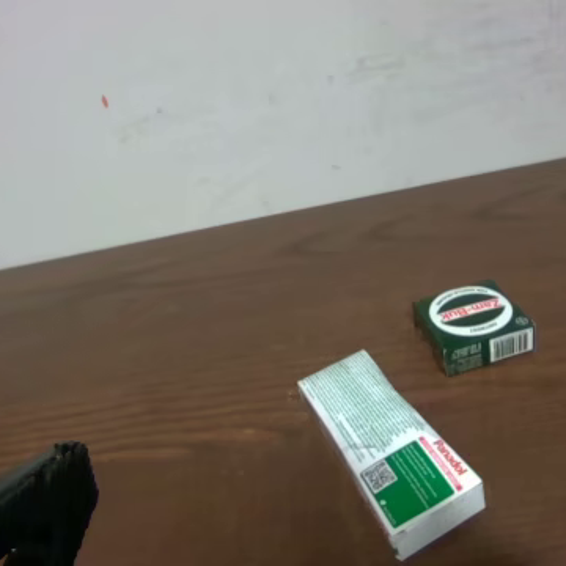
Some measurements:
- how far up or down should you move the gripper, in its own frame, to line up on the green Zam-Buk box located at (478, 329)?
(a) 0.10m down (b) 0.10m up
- a
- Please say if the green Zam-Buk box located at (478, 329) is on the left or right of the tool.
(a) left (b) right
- b
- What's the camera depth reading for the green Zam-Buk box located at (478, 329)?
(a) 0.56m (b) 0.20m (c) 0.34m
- c
